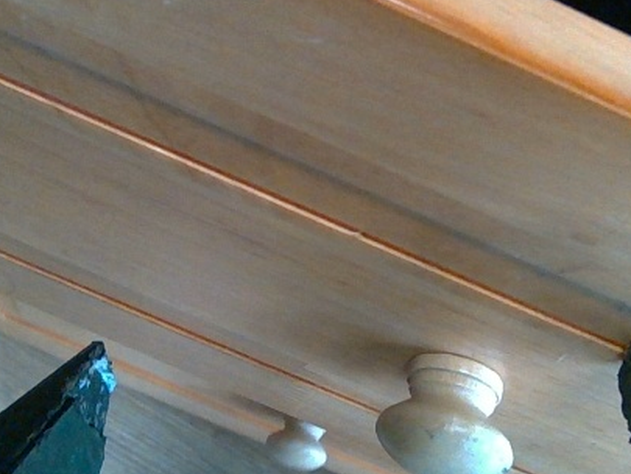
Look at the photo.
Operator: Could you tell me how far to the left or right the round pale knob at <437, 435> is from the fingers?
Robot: Roughly 0.014 m to the right.
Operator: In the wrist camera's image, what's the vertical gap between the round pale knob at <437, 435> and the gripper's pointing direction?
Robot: Target offset 0.013 m down.
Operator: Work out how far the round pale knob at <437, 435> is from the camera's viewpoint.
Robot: 0.102 m or so.
